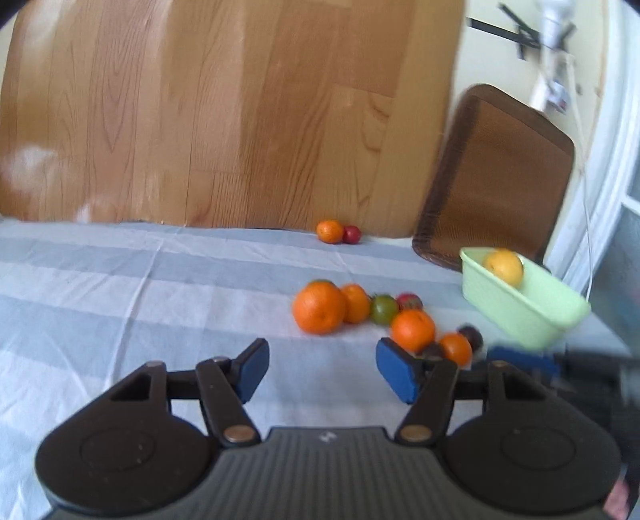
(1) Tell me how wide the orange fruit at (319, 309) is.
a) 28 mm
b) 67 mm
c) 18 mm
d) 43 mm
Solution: d) 43 mm
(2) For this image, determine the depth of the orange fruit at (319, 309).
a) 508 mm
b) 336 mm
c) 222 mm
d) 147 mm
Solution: c) 222 mm
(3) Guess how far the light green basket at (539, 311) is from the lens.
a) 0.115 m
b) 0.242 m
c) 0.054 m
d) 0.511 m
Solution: b) 0.242 m
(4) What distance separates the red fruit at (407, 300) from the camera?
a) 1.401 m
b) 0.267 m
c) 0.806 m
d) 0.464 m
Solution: b) 0.267 m
